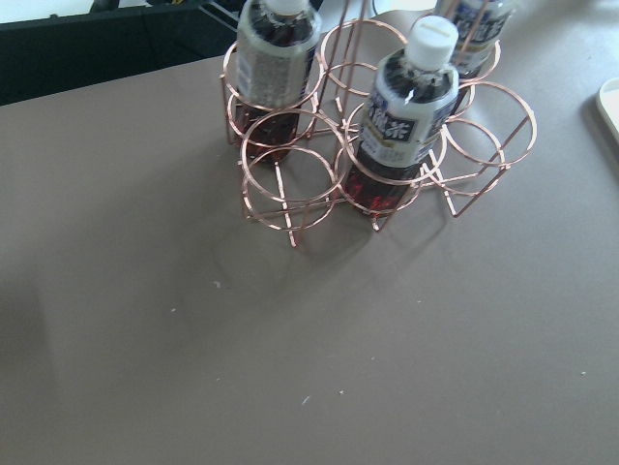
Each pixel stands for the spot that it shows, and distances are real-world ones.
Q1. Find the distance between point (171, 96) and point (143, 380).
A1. 30.2 cm.

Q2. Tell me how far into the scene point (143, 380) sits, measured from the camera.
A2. 39.8 cm.

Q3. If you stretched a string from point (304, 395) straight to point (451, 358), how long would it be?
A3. 14.6 cm.

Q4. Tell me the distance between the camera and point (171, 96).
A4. 50.3 cm.

